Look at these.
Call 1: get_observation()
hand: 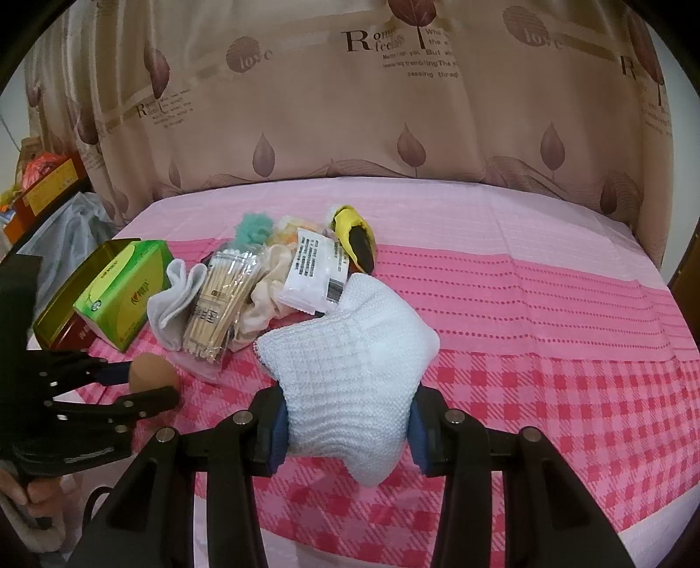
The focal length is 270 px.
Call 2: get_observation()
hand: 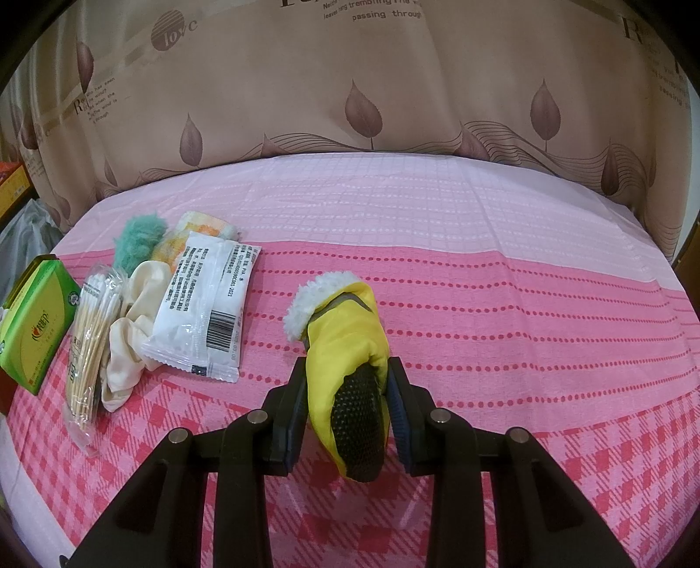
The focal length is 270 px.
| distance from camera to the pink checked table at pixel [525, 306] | 15.2 centimeters |
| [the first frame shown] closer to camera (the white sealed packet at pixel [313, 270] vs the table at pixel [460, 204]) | the white sealed packet |
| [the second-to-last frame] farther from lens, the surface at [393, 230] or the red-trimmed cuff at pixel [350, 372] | the surface at [393, 230] |
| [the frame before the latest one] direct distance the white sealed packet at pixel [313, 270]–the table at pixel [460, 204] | 25.7 centimeters |
